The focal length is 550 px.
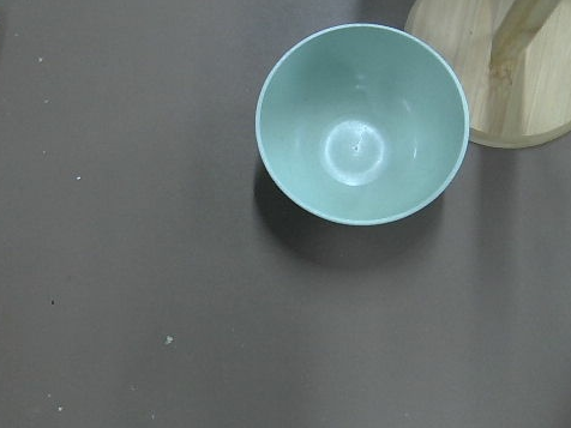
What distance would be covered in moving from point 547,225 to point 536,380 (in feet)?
0.351

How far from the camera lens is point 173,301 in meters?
0.393

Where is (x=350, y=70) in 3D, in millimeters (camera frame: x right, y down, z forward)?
(46, -100, 390)

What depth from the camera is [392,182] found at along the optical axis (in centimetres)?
38.5

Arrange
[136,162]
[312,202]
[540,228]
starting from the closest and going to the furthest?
[312,202], [540,228], [136,162]

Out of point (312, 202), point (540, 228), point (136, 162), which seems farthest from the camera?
point (136, 162)

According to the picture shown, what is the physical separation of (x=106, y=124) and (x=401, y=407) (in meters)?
0.296

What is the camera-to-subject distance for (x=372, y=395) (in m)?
0.371

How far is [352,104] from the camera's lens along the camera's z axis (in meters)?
0.402

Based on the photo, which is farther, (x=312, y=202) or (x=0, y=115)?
(x=0, y=115)

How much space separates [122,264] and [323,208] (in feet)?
0.501

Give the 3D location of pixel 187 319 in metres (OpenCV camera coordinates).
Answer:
(-0.069, 0.074, 0.389)

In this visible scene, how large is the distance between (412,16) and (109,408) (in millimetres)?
357

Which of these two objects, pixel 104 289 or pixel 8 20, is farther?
pixel 8 20

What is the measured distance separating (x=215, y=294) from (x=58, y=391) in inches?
5.03

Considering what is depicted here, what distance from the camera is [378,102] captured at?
39.9 centimetres

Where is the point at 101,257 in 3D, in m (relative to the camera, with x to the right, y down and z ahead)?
(-0.133, 0.031, 0.402)

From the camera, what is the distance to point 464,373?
0.370 m

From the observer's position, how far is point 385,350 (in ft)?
1.235

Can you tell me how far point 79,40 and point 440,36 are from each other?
0.276 m

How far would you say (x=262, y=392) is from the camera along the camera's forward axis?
376 mm

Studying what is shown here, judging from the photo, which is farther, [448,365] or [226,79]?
[226,79]

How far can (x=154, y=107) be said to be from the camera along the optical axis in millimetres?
424
